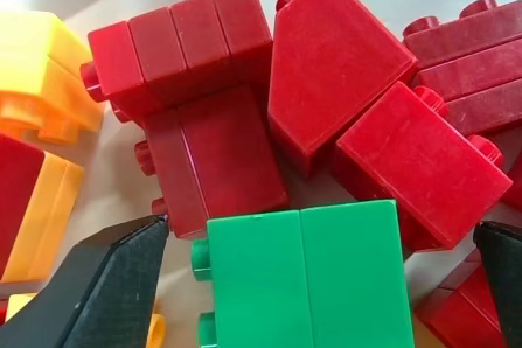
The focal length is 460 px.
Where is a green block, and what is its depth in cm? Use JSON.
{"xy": [361, 314], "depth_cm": 8.5}
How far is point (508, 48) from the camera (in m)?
0.103
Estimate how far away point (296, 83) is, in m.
0.094
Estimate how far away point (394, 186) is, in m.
0.090
